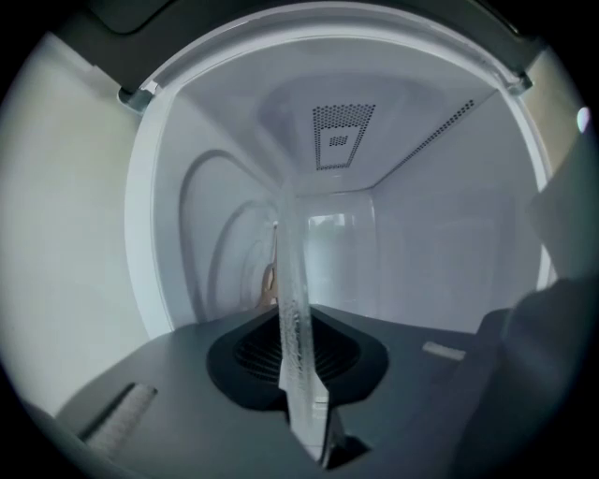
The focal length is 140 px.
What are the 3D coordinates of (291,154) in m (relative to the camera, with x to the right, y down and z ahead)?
(-0.007, -0.098, 0.151)

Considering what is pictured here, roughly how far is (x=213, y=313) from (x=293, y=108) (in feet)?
0.496

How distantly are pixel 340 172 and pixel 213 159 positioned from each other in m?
0.192

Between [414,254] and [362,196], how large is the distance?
5.73 inches

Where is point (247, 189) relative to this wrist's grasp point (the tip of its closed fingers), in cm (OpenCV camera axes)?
(-5.1, -9.5, 0.4)

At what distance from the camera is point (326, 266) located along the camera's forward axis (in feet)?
0.941

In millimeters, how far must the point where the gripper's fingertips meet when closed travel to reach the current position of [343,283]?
195

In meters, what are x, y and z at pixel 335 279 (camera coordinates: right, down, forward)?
(0.080, 0.087, 0.283)

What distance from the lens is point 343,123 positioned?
0.355 feet

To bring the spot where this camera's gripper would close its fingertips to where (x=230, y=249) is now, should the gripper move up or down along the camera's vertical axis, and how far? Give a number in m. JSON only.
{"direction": "up", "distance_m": 0.046}

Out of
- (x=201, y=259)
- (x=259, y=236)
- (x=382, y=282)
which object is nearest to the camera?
(x=201, y=259)

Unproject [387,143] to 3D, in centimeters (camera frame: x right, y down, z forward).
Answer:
(9.6, -10.1, 11.9)

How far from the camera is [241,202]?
10.6 cm

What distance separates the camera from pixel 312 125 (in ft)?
0.362

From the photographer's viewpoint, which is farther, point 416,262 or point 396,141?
point 416,262

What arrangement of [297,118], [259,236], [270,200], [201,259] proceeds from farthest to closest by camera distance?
[270,200], [259,236], [297,118], [201,259]

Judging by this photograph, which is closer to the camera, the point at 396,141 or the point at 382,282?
the point at 396,141

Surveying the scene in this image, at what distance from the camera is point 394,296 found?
0.674ft

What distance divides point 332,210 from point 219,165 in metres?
0.234

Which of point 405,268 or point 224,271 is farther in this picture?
point 405,268

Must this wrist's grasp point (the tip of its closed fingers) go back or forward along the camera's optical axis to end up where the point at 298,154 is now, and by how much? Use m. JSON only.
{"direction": "forward", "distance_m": 0.046}

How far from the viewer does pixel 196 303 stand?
5.7 centimetres

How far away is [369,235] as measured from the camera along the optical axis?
0.868 ft

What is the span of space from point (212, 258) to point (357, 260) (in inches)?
10.49

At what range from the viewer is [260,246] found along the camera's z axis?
14.0cm

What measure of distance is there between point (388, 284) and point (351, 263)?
84 mm

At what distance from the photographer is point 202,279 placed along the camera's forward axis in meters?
0.064
